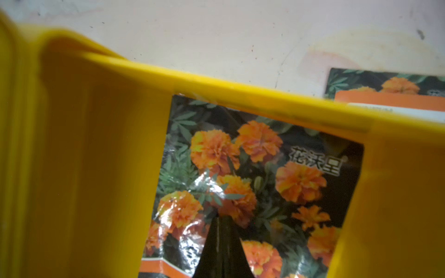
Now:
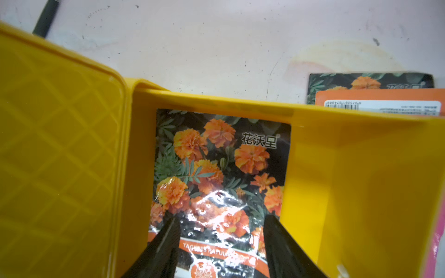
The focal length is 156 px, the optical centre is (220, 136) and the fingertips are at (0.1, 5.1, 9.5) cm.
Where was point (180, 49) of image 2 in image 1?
[175, 24]
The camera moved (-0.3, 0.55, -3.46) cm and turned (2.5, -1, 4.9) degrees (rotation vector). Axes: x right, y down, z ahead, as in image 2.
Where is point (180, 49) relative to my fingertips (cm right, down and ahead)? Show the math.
Same point in image 1: (175, 24)
Lens distortion: small
With the camera's turn undone = (175, 24) rotated by (-2.5, 1, -4.9) degrees = (170, 38)
Shift in y = 38 - 49 = -11 px
Pixels from centre = 38 - 136 = -98 px
Depth = (focal length * move down - pixels from centre * move ahead) / shift = (156 * 0.55 - (-98) * (-3.46)) / (-11) = (85.8 - 339.08) / (-11) = -253.28 / (-11) = 23.0 cm
Right of the camera ≈ -5.8 cm
Down from the camera ≈ -11.9 cm
From the fingertips = (right, down, depth) - fingertips = (-5.8, -11.9, 23.0) - (0.1, 5.1, 9.5) = (-5.9, -17.0, 13.5) cm
Would the fingertips close on that exact spot? no
